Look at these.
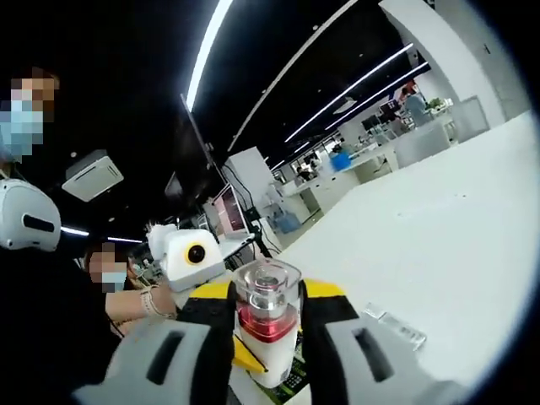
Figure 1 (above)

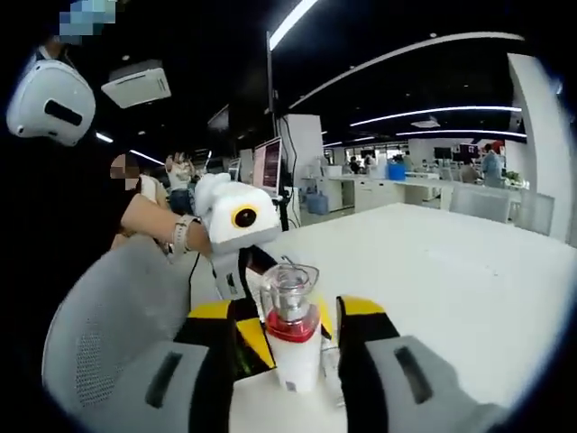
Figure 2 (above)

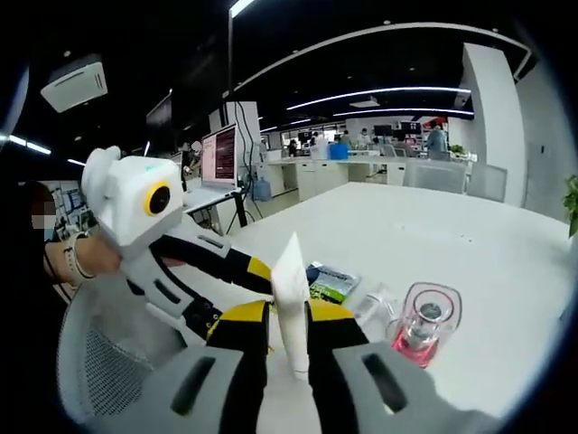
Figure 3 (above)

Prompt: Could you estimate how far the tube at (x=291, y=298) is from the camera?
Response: 11.8 centimetres

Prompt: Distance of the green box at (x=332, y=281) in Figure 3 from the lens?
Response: 34.2 centimetres

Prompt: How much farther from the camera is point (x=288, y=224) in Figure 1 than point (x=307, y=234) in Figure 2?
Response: 311.9 centimetres

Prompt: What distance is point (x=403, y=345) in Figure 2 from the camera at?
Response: 4.6 centimetres

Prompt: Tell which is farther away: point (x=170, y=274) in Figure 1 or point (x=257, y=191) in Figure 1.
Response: point (x=257, y=191) in Figure 1

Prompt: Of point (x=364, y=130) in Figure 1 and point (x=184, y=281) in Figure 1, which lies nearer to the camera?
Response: point (x=184, y=281) in Figure 1

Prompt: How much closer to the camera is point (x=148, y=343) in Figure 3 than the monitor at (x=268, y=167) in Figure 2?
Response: 62.2 centimetres

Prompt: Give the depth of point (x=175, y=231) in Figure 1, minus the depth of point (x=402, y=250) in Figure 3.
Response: -19.3 centimetres

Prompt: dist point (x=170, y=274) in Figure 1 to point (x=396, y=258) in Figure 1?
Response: 39.8 centimetres

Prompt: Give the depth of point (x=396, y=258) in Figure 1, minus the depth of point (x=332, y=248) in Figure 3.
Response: -17.9 centimetres

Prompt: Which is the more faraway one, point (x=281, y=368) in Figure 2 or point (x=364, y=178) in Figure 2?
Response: point (x=364, y=178) in Figure 2

